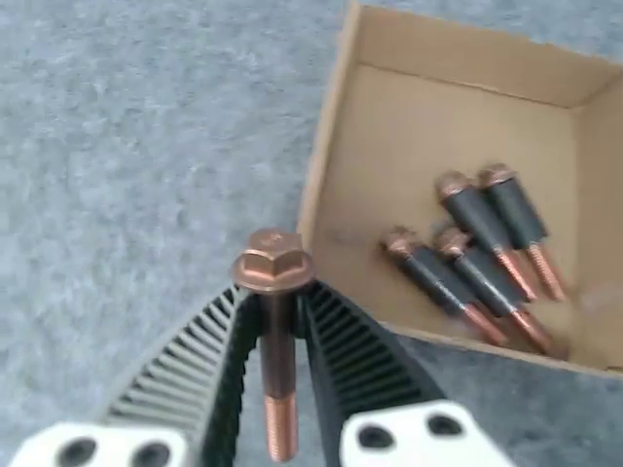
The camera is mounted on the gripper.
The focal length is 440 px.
What's the distance from my viewpoint to the copper bolt at [275, 341] in centimeters?
12.5

How far away from the viewer does the point at [463, 119] sit in centimeters?
27.0

What's the range from the camera to the point at [210, 413] in centimeters?
8.1

